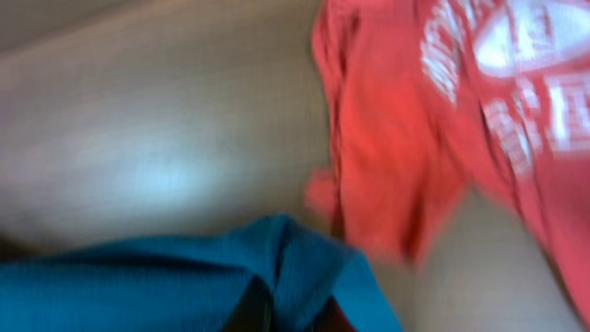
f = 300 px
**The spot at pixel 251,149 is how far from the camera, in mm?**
About 322 mm.

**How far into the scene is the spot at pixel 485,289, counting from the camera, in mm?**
About 267 mm.

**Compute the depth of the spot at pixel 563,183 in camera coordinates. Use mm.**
About 237 mm.

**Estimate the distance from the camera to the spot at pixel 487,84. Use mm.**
About 255 mm.

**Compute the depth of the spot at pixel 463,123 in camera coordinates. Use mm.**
About 258 mm.

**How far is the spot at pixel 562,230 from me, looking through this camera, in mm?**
About 240 mm.

